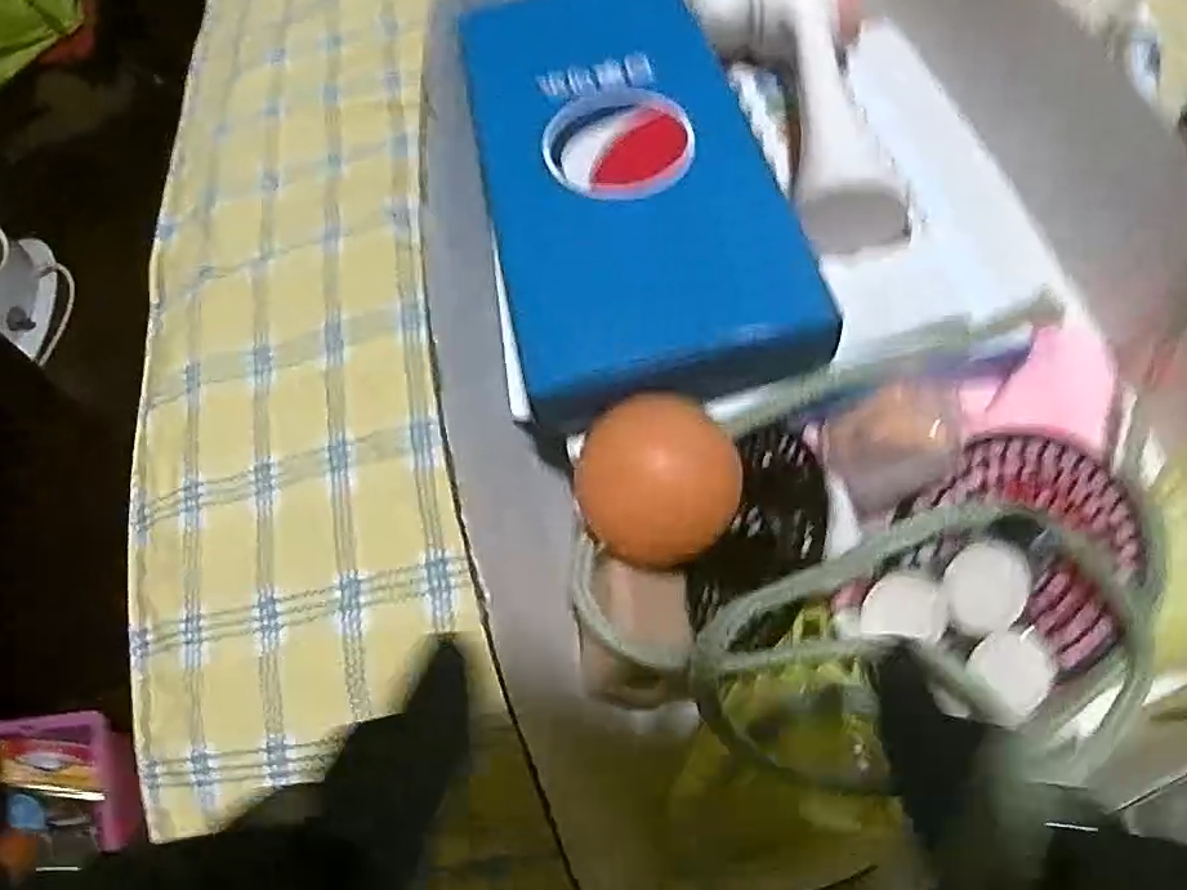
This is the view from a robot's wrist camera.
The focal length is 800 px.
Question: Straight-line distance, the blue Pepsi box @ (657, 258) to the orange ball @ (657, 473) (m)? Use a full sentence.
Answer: The vector from the blue Pepsi box @ (657, 258) to the orange ball @ (657, 473) has a length of 0.056m.

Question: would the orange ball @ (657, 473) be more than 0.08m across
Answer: no

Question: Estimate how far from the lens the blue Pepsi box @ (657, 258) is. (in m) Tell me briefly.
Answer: The blue Pepsi box @ (657, 258) is at a depth of 0.191m.

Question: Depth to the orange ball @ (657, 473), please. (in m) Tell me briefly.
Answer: The orange ball @ (657, 473) lies at roughly 0.169m from the camera.

